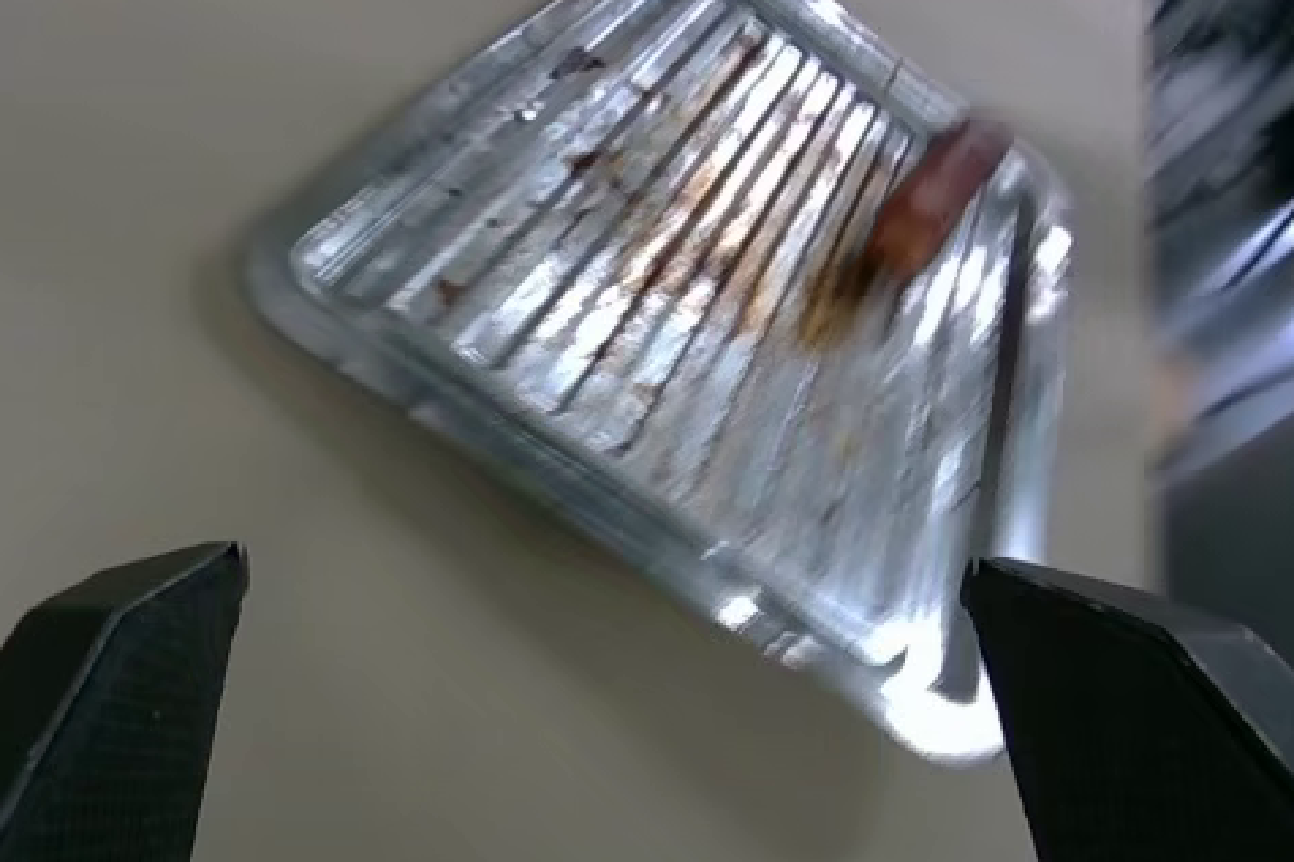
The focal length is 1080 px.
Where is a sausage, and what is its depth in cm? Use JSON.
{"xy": [912, 227], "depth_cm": 26.4}
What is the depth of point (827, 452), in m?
0.22
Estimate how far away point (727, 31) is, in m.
0.29
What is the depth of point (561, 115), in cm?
23.9
